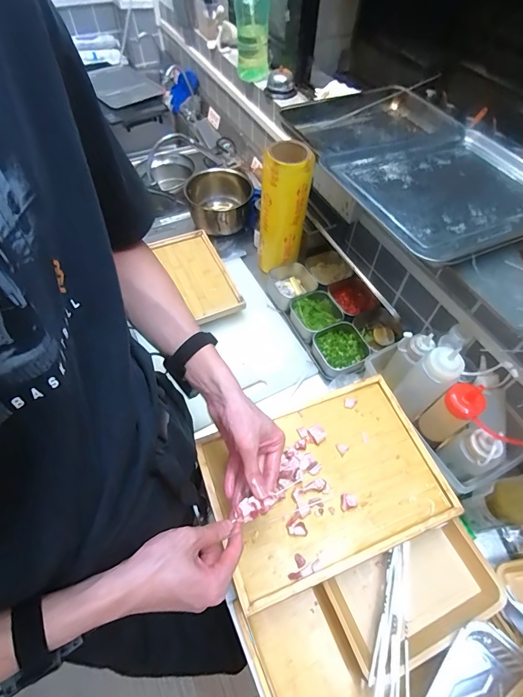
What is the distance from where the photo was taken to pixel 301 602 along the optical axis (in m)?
0.565

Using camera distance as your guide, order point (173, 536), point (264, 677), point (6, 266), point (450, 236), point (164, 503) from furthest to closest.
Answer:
point (450, 236)
point (264, 677)
point (164, 503)
point (173, 536)
point (6, 266)

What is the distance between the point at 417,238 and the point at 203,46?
118.8 centimetres

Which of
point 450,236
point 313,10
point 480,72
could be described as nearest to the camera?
point 450,236

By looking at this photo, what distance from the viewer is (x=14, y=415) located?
0.808ft

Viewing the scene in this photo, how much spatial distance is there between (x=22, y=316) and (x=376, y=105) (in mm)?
1033

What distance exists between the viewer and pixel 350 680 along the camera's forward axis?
1.708ft

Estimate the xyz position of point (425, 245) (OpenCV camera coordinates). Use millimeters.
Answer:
(271, -170, 594)

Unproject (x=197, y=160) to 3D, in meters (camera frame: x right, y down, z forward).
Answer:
(-0.220, -0.648, 1.239)

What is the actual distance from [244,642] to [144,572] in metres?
0.317

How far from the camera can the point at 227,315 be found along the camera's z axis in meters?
0.850

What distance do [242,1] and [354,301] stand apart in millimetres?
840

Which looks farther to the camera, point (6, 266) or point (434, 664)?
point (434, 664)

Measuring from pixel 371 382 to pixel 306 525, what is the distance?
0.280 meters

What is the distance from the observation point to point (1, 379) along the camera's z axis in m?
0.227

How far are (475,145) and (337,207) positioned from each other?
32.3 centimetres

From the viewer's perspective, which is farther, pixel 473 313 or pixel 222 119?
pixel 222 119

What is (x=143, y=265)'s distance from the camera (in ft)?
1.566

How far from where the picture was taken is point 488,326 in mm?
646

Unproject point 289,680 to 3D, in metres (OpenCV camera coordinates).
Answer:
(0.039, 0.470, 0.510)

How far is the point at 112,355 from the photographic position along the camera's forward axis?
331 mm

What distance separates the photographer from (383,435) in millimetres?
623

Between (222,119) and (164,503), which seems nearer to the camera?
(164,503)
